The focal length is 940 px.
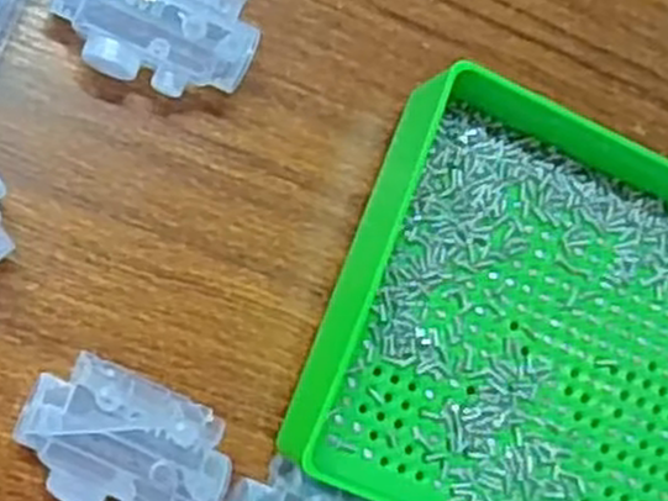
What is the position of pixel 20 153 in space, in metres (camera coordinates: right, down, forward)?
(-0.109, -0.034, 0.314)

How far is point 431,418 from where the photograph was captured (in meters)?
0.35

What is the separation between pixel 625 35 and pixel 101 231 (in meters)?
0.22

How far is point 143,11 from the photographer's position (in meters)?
0.31

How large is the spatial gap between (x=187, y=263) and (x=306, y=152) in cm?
6.1

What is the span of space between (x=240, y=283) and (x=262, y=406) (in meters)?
0.04

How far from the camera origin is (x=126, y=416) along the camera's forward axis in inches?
11.87

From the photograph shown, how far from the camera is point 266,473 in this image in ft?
1.10

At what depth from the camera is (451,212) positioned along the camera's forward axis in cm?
35.8

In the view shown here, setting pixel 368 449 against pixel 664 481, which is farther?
pixel 664 481

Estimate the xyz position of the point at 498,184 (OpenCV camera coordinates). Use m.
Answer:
(0.057, -0.024, 0.366)

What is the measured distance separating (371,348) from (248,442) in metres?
0.06

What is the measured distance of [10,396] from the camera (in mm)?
308

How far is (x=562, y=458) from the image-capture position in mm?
370

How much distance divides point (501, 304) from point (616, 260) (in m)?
0.05

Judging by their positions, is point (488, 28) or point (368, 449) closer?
point (368, 449)

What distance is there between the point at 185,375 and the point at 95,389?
0.05 metres

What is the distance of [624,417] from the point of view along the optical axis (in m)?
0.38

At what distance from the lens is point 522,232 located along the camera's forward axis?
0.37m

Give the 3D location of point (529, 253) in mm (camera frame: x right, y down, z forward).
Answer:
(68, 1, 370)
